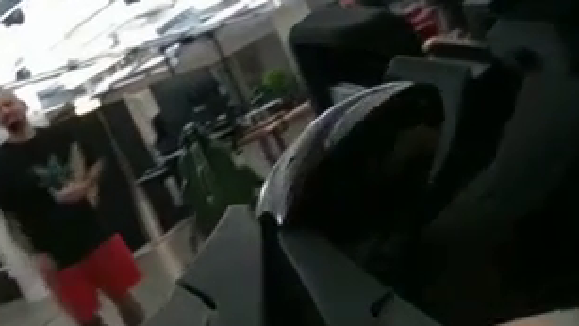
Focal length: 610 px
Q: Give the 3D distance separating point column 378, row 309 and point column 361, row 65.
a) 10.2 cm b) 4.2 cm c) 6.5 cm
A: a
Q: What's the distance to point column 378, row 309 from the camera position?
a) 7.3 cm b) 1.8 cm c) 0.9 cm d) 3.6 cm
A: a
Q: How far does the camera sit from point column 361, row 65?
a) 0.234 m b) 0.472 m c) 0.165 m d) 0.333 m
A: c
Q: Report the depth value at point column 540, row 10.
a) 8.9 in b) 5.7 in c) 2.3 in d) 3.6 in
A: b
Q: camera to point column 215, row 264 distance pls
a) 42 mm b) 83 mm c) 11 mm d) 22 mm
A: b
